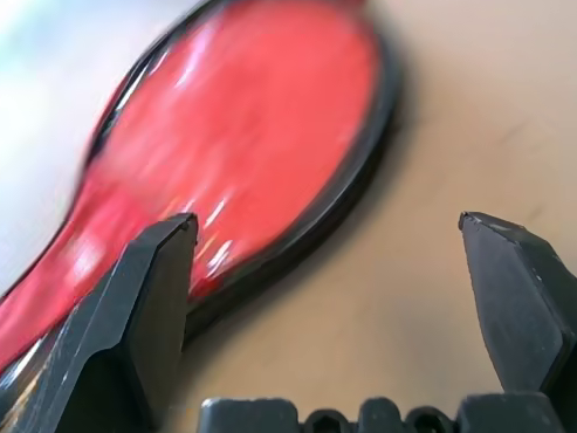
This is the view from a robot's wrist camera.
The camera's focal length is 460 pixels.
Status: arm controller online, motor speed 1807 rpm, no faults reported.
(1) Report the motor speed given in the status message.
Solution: The motor speed is 1807 rpm.
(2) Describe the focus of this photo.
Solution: Blurry, especially towards the top.
(3) How far away does the surface at [398, 70] sit from the point where this was shot? I need it in centimetres.
Solution: 23.0 cm or so.
(4) What is the Euclidean distance between the spot at [240, 119] and the surface at [509, 52]? I need it in centimetres.
Solution: Estimated: 13.6 cm.
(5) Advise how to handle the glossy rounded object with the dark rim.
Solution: Grip it gently by its narrower end or rim, and avoid scraping its shiny surface with the hard jaw tips.
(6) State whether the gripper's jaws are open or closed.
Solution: The jaws are open, with a wide gap between them.
